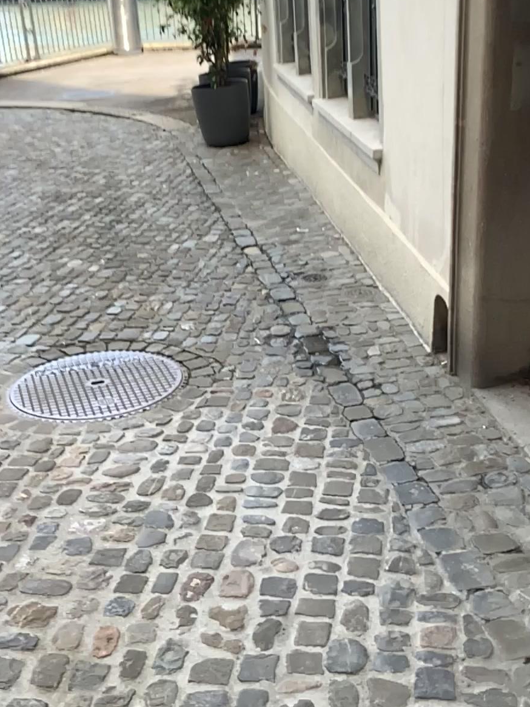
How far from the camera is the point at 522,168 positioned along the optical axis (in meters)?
3.35

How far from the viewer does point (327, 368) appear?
398 cm

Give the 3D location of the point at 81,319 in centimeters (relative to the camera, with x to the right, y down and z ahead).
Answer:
(-89, -17, 469)

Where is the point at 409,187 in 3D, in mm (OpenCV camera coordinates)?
(653, -755, 4327)

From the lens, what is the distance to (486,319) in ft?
11.8

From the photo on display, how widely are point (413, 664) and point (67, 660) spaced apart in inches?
32.7

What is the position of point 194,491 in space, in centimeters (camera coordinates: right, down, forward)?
(-22, 44, 310)

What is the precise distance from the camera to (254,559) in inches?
107

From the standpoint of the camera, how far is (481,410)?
3538 mm

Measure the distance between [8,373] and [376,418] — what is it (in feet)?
5.27

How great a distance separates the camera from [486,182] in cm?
341

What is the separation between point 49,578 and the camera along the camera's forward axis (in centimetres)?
268

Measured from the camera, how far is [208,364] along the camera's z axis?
4090mm

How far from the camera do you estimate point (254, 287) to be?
4.97 m

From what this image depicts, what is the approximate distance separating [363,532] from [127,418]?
1170 millimetres
